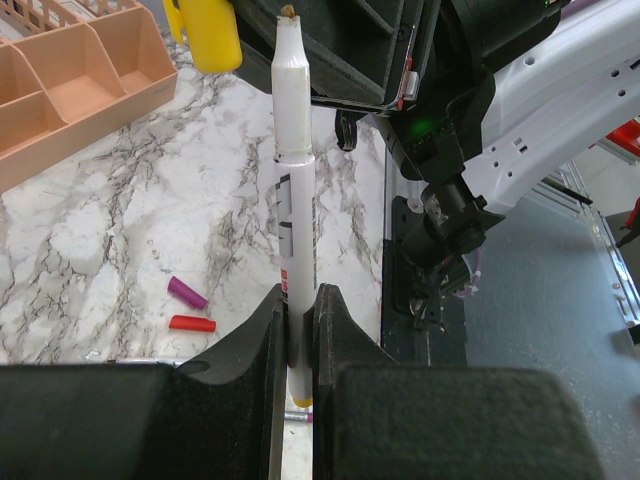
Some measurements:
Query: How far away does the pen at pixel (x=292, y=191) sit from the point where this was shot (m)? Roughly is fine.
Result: Estimated at 0.09 metres.
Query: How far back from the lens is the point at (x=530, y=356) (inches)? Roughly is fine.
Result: 22 inches or so.
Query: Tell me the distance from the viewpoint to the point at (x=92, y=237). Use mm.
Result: Approximately 374 millimetres.
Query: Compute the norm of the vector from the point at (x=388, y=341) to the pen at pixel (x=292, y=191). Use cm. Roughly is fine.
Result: Somewhere around 40 centimetres.
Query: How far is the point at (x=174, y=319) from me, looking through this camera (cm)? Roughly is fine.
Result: Depth: 36 centimetres.
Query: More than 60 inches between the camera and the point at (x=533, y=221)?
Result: No.
